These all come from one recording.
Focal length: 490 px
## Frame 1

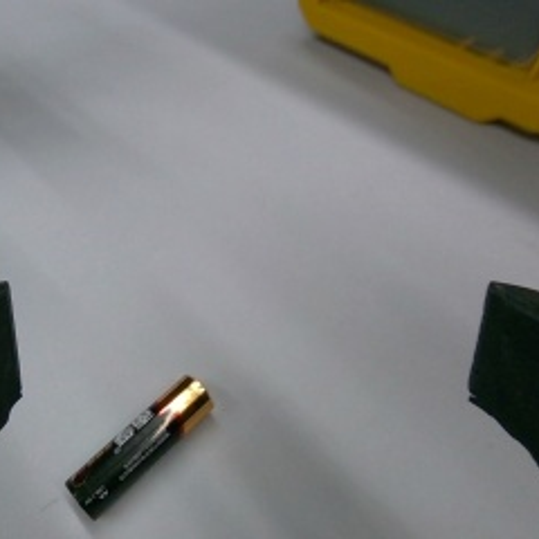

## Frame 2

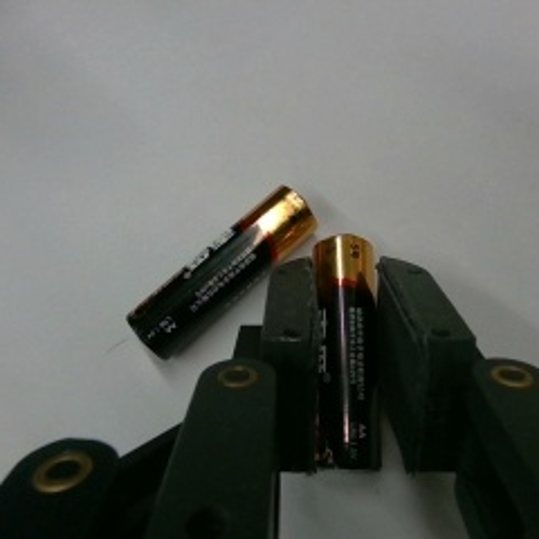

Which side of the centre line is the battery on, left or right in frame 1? Left.
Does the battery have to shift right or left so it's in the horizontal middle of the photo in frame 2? Right.
